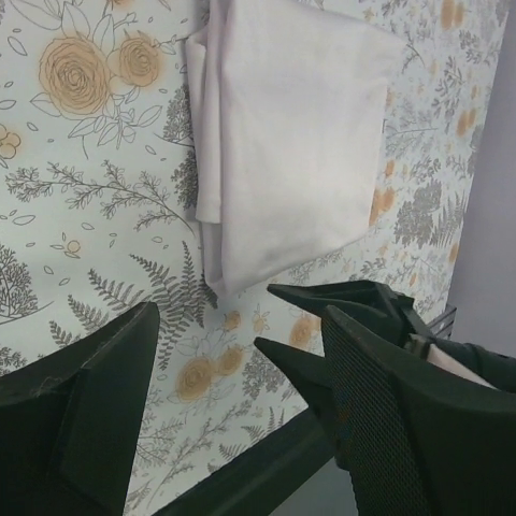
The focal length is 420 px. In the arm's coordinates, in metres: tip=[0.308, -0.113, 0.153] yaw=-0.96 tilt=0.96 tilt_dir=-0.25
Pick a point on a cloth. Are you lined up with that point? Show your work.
Cloth: at (289, 75)
Where the gripper would land if lowered vertically: (60, 242)
Error right in the picture ≈ 0.176 m
Error up in the picture ≈ 0.098 m
Picture right, in the arm's axes = (cos(yaw), sin(yaw)) = (cos(-0.96), sin(-0.96)) = (0.574, -0.819)
Picture up, in the arm's axes = (-sin(yaw), cos(yaw)) = (0.819, 0.574)
Move = error right × picture right + error up × picture up = 0.176 × (0.574, -0.819) + 0.098 × (0.819, 0.574) = (0.181, -0.088) m
New position = tip + move = (0.308, -0.113) + (0.181, -0.088) = (0.489, -0.201) m
Length of the move = √(0.181² + (-0.088)²) = 0.201 m
Lined up (within 0.02 m)? 0.201 ≥ 0.02, so no
